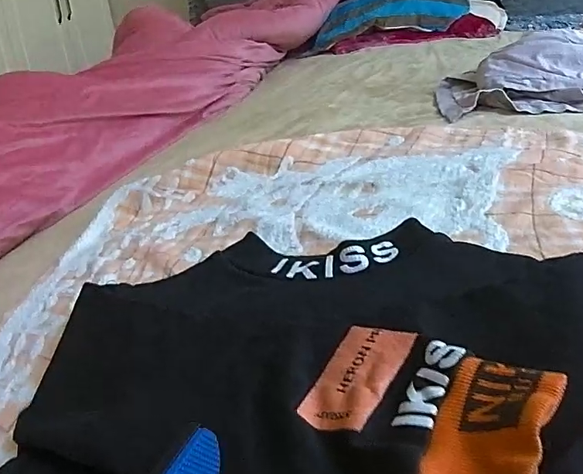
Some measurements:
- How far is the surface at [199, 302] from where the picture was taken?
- 361 mm
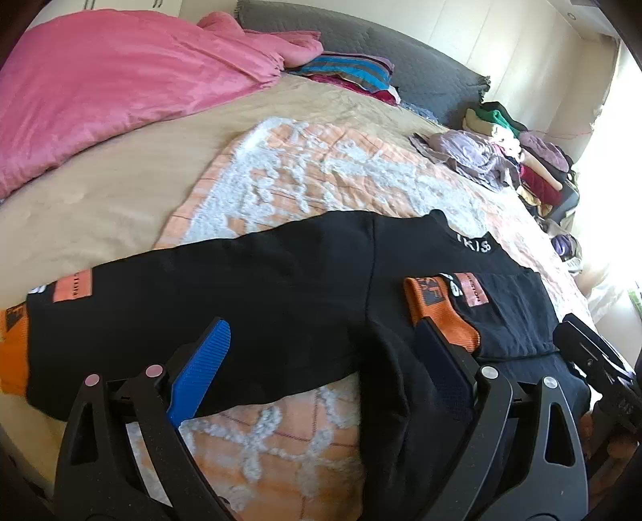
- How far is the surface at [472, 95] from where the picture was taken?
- 1399 mm
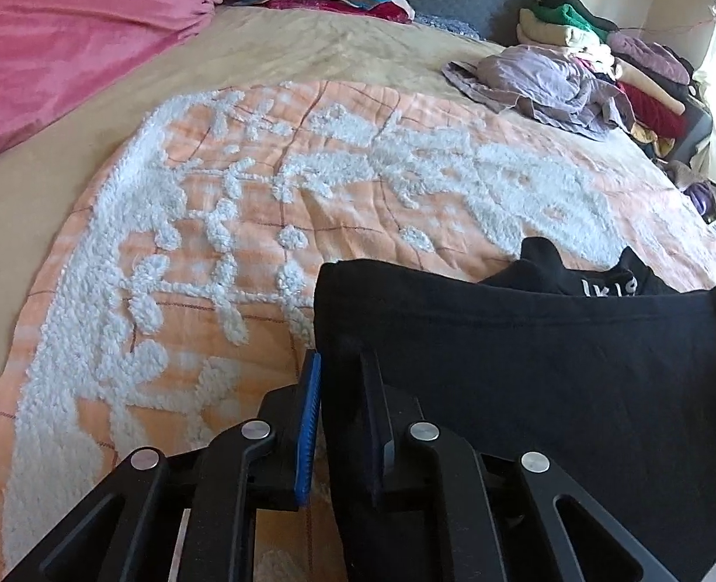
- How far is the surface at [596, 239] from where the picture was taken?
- 288 mm
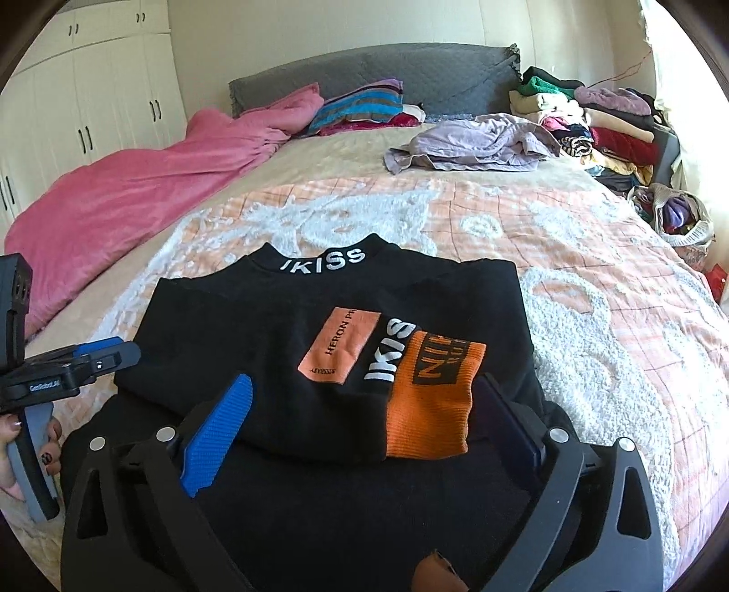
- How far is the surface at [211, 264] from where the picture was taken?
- 384 mm
